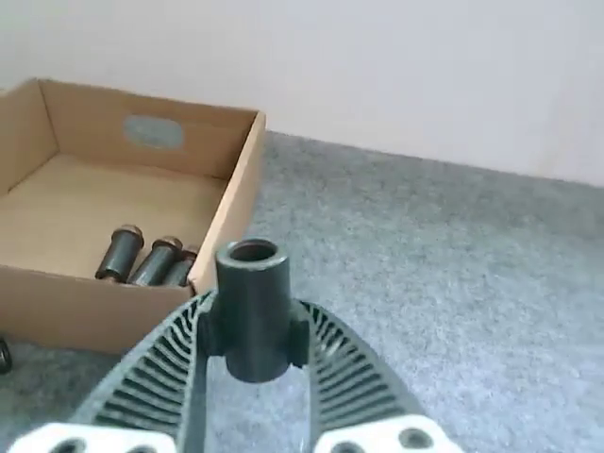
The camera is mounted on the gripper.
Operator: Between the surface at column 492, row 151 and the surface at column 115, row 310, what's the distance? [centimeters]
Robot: about 38.3 cm
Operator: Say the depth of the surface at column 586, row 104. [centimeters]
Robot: about 39.4 cm
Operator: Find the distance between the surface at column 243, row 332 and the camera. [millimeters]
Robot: about 109 mm
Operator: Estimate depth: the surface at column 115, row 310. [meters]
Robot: about 0.203 m
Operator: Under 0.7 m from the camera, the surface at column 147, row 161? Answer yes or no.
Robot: yes
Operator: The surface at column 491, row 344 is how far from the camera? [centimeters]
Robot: about 26.1 cm
